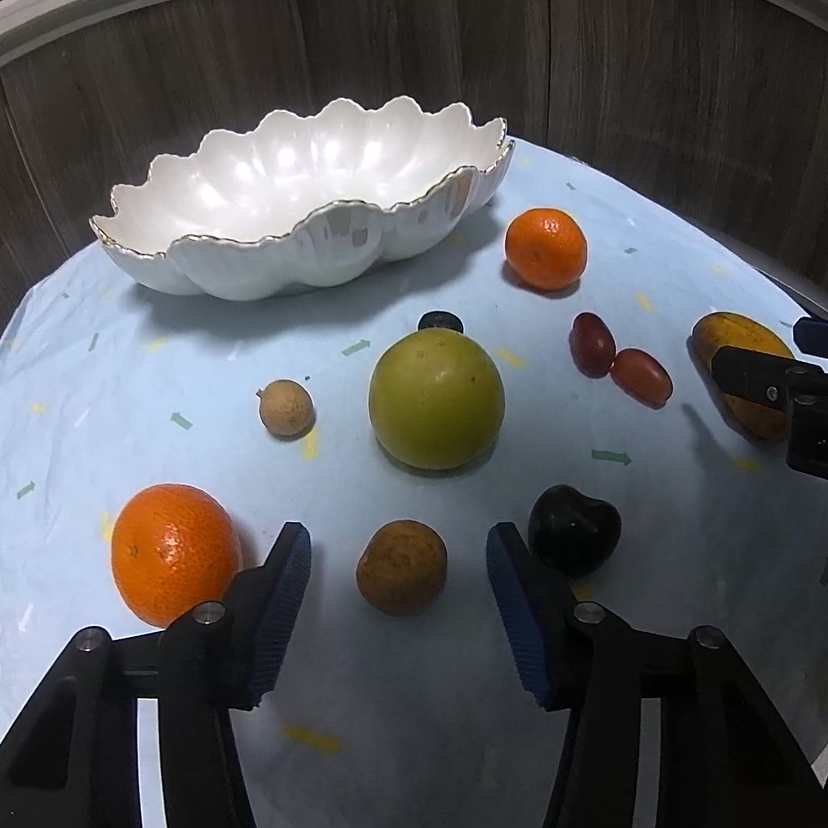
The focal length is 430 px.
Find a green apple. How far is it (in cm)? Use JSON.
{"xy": [435, 391], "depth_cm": 12.7}
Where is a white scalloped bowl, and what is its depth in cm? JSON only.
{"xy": [296, 203], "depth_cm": 30.6}
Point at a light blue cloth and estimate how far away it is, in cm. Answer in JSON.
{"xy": [401, 735], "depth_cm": 9.7}
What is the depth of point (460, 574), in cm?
12.8
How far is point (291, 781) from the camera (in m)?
0.088
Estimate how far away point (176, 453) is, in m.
0.167
